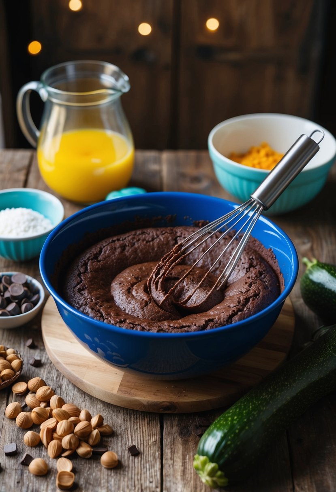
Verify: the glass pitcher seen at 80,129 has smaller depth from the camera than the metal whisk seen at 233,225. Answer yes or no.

No

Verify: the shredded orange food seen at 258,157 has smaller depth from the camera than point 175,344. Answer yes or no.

No

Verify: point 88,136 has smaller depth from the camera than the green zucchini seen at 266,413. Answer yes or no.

No

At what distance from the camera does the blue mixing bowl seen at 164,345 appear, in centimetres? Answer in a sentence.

Relative to the camera, the blue mixing bowl seen at 164,345 sits at a depth of 74.8 centimetres.

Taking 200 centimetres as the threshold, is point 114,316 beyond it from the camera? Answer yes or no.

No

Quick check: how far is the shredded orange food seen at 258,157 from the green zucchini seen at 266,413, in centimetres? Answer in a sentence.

The actual distance between the shredded orange food seen at 258,157 and the green zucchini seen at 266,413 is close to 49.0 centimetres.

